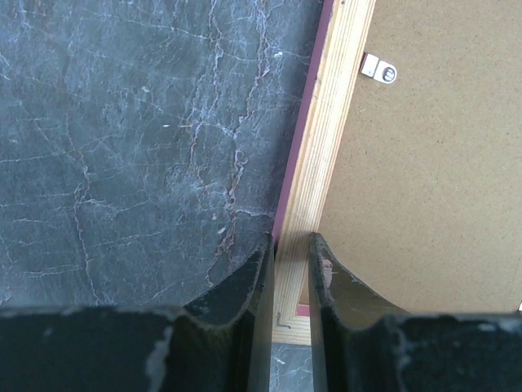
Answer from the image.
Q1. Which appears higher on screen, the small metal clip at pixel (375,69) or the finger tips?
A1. the small metal clip at pixel (375,69)

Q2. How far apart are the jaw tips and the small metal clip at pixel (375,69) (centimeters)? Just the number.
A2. 7.8

